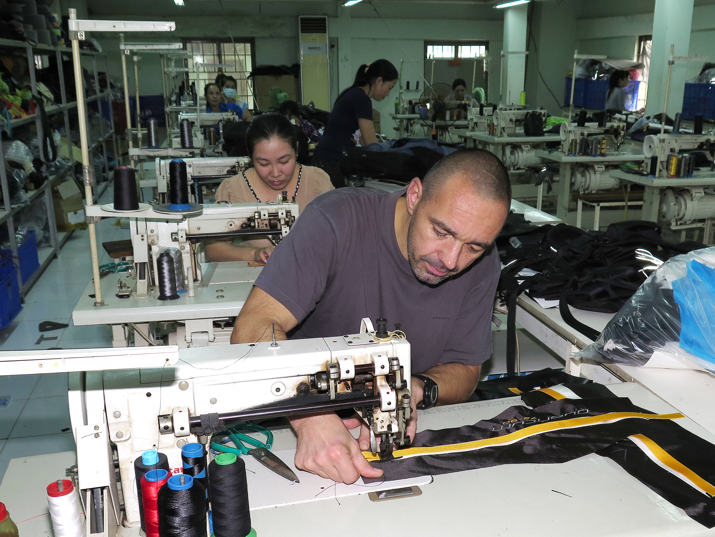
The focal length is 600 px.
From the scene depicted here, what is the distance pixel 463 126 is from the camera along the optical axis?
10.3m

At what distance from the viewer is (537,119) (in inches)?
285

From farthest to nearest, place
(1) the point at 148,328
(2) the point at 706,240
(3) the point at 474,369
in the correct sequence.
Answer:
(2) the point at 706,240
(1) the point at 148,328
(3) the point at 474,369

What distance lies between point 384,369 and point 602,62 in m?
11.8

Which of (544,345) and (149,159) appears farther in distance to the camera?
(149,159)

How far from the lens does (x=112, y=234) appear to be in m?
6.74

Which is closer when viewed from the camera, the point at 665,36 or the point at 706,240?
the point at 706,240

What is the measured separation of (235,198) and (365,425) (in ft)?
7.52

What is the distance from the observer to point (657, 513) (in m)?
1.15

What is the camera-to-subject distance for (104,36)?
12535mm

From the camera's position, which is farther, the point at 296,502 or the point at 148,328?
the point at 148,328

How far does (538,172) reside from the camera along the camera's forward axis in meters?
6.68

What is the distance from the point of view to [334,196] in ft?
5.84

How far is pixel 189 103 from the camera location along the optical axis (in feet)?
28.9

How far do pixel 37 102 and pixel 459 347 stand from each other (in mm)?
5207

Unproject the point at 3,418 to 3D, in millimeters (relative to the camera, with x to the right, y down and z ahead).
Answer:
(-1771, 751, 3012)

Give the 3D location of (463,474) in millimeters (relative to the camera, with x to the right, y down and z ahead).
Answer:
(228, 441, 1280)

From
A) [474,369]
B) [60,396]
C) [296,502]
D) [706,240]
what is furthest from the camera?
[706,240]

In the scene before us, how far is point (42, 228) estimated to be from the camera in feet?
19.7

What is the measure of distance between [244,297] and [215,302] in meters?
0.14

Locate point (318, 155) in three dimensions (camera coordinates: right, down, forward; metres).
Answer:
(-0.35, -1.00, 5.33)

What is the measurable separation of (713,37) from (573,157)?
5.78 metres

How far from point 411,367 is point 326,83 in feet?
39.1
